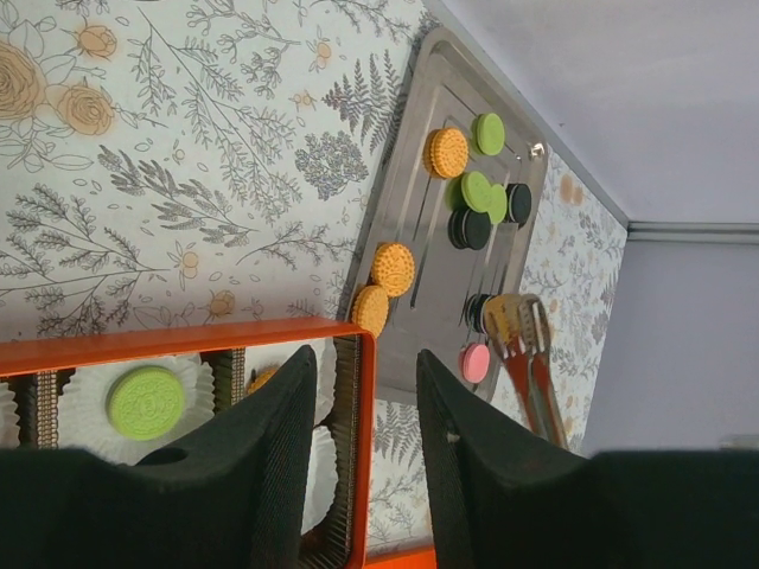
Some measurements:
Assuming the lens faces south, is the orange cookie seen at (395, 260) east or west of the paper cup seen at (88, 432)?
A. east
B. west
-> B. west
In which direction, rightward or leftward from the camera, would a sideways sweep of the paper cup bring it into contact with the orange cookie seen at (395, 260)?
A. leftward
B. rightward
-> B. rightward
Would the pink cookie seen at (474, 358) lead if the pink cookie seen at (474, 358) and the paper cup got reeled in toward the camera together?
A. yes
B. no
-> B. no
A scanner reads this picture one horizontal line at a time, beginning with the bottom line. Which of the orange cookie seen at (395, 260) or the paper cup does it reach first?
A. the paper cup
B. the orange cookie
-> A. the paper cup
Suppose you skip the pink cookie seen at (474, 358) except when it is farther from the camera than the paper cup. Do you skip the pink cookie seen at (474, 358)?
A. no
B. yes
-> A. no
